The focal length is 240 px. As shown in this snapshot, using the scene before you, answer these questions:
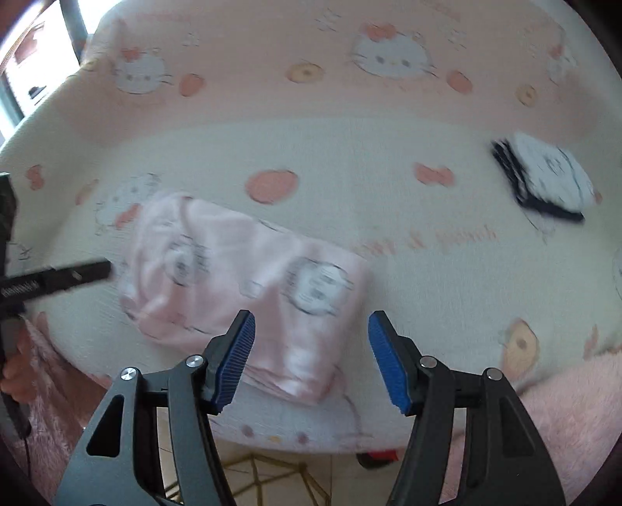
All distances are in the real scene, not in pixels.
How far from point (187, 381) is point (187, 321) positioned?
0.114 metres

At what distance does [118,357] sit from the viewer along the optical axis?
0.191 m

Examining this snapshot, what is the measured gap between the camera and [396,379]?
0.075 m

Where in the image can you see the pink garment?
[249,284]

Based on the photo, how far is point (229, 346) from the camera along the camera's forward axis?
86 millimetres

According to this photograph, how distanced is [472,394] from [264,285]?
5.35 inches

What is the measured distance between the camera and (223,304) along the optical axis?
0.161 metres

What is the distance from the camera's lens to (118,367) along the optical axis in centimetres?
18.6

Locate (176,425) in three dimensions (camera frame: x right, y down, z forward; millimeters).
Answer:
(-36, 45, 46)

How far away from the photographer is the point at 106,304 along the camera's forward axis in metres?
0.217

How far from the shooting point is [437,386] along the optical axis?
6.1cm

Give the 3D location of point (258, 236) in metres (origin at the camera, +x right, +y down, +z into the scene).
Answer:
(-0.038, -0.018, 0.173)

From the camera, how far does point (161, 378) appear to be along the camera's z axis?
0.067m
